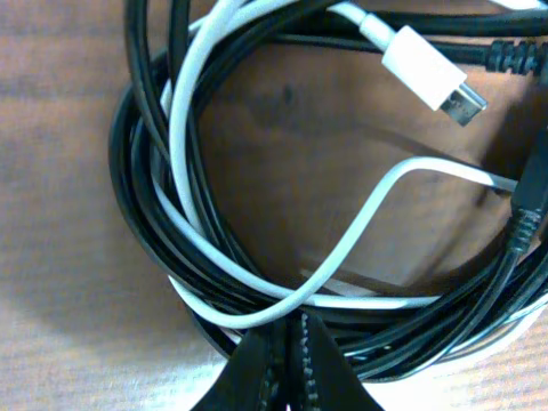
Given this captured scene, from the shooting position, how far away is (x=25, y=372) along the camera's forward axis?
0.102m

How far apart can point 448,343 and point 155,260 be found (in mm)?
80

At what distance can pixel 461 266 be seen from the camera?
0.106 metres

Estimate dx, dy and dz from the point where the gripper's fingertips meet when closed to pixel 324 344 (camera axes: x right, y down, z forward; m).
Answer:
(0.008, -0.006, -0.020)

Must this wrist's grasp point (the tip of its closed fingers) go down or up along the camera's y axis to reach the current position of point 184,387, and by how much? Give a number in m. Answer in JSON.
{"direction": "down", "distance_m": 0.017}

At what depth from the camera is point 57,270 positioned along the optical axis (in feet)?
0.324

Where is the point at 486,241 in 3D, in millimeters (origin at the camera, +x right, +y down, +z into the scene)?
(62, 10, 105)

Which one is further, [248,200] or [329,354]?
[248,200]

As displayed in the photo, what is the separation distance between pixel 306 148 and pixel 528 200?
0.057 m

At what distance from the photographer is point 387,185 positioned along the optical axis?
0.099 meters

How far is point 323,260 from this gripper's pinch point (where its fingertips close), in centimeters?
2.3

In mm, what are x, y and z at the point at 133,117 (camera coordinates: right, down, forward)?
(-35, -22, 92)

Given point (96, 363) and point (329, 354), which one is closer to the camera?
point (329, 354)

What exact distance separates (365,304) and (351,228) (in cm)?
2.1

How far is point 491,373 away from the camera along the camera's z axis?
0.111 meters

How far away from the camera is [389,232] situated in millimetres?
103

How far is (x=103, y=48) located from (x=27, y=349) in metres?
0.081

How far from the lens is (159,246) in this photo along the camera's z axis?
0.312 feet

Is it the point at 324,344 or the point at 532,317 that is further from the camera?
the point at 532,317

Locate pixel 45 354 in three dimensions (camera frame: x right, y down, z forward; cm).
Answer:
(-6.2, 4.0, 10.1)

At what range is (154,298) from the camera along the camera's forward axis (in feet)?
0.332

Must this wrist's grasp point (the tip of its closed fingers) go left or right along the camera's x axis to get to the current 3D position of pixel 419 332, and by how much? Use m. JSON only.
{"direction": "right", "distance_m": 0.037}

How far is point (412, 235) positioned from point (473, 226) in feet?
0.060

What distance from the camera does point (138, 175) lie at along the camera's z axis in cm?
9.2

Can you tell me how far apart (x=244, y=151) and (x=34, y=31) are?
0.058 metres
